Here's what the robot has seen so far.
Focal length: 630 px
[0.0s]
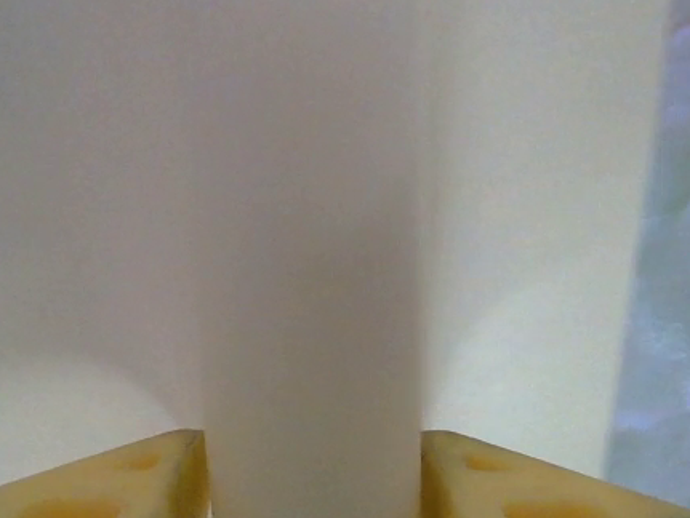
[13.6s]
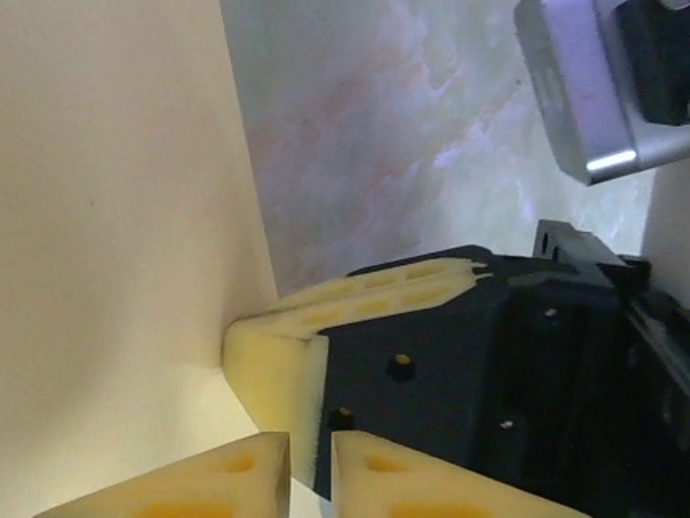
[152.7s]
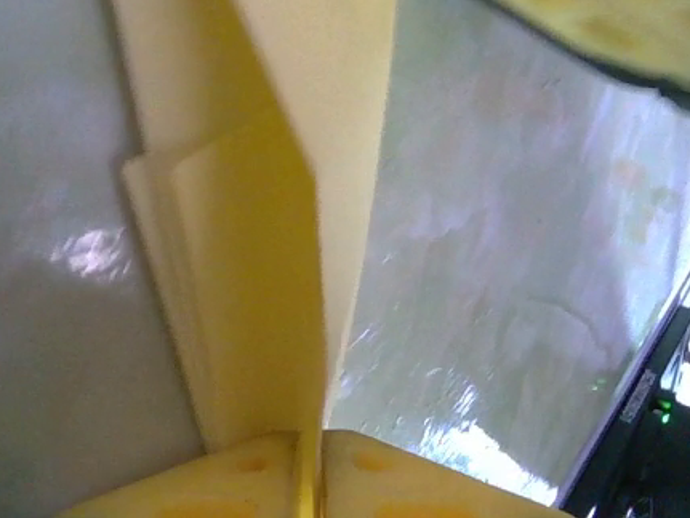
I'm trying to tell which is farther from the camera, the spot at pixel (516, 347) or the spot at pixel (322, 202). the spot at pixel (516, 347)
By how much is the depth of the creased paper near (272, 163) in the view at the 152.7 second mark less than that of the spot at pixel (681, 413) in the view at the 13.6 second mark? 2.6 cm
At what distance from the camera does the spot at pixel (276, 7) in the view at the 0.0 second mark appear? 8.5 cm
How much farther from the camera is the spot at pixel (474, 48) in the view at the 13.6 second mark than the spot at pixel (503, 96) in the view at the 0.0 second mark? 11.7 cm
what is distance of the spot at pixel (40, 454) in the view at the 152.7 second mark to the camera 6.4 cm
